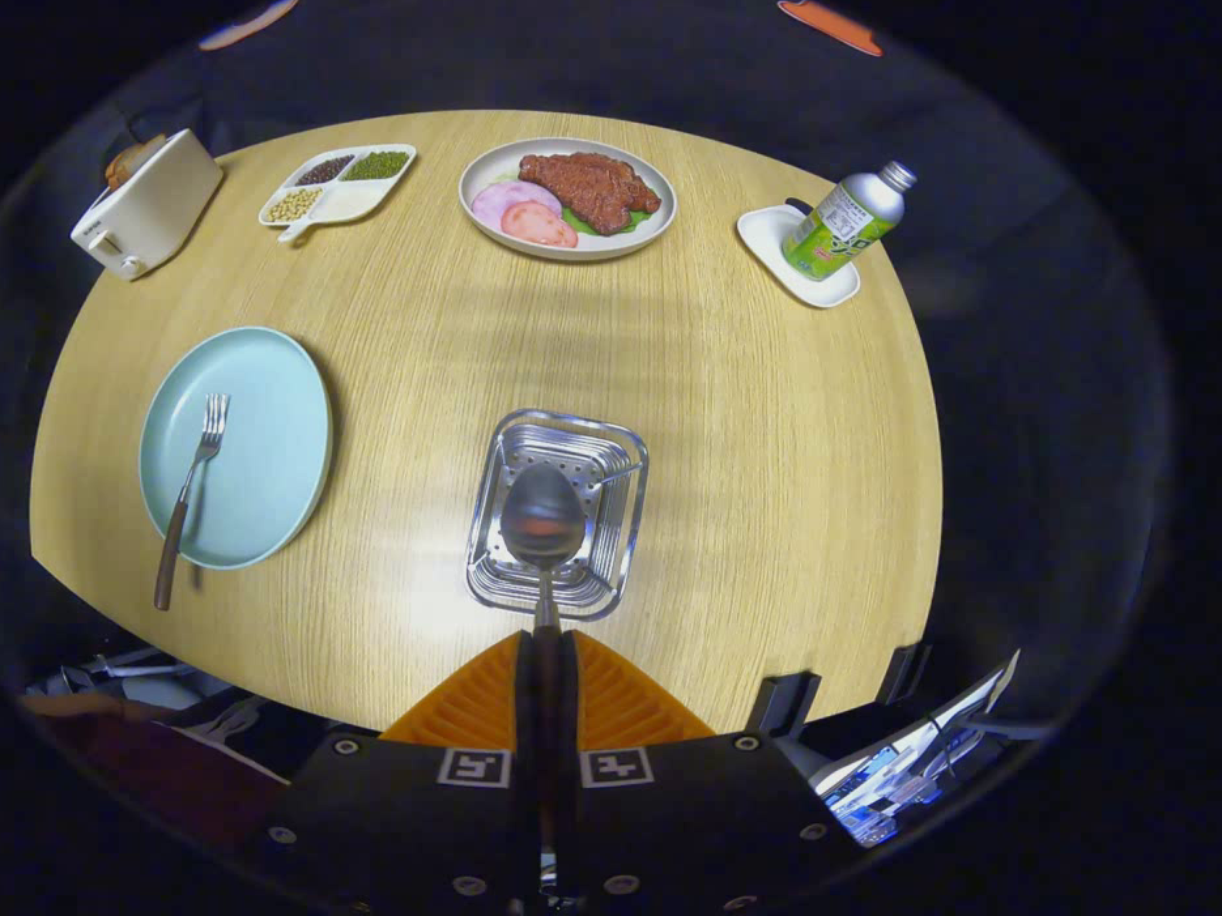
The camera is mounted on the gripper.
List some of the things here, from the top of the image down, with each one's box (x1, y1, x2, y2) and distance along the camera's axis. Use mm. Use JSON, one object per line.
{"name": "white divided plate", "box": [459, 137, 677, 261], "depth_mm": 323}
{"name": "white divided plate", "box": [259, 144, 417, 243], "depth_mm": 311}
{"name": "cooked meat steak", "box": [519, 153, 661, 235], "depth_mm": 304}
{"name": "tomato slice", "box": [501, 201, 578, 248], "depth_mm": 310}
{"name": "white divided plate", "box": [737, 204, 860, 308], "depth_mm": 334}
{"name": "light blue plate", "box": [139, 327, 332, 570], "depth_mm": 269}
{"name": "fork", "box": [154, 395, 229, 612], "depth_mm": 274}
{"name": "silver metal tray", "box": [467, 409, 648, 621], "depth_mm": 282}

